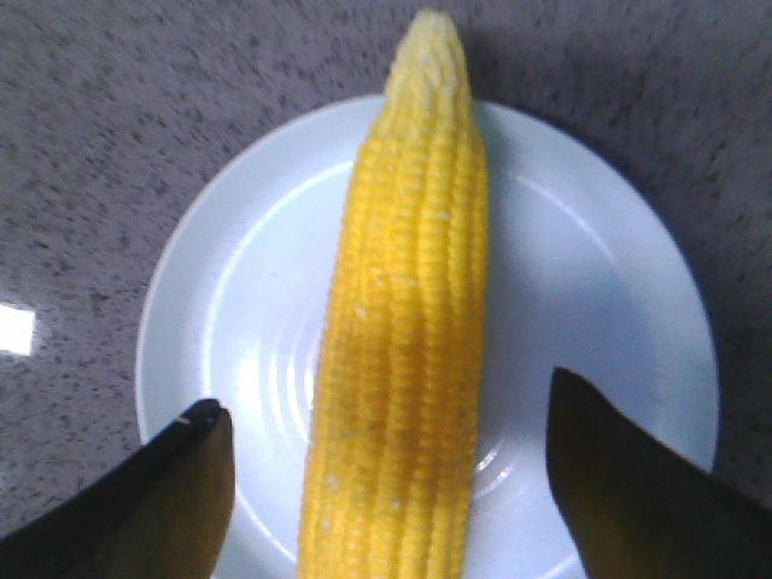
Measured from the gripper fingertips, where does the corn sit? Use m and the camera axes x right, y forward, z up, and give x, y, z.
(-0.001, 0.044, -0.019)
